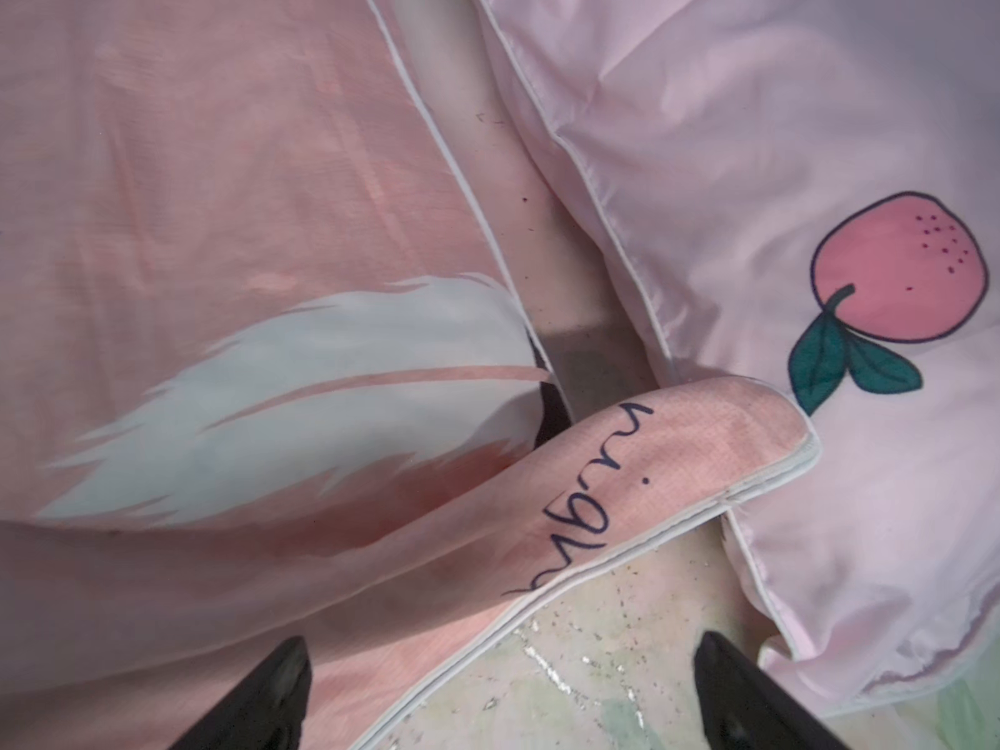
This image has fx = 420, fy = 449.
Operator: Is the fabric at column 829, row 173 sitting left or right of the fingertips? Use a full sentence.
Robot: The lateral correction needed for the fabric at column 829, row 173 is to the right.
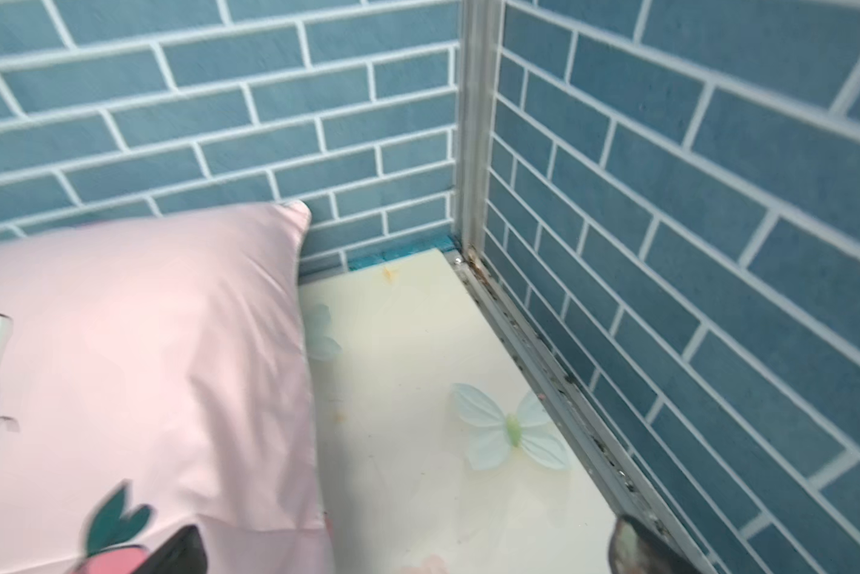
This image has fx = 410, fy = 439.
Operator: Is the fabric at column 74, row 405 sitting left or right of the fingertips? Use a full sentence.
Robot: The lateral correction needed for the fabric at column 74, row 405 is to the left.
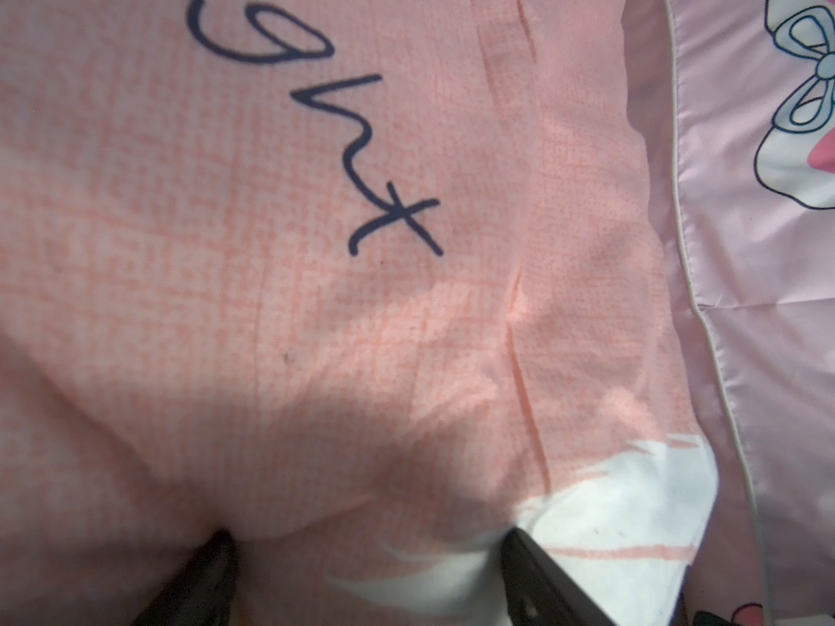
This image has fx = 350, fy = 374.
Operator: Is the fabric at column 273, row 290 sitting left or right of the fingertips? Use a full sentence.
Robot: The lateral correction needed for the fabric at column 273, row 290 is to the left.
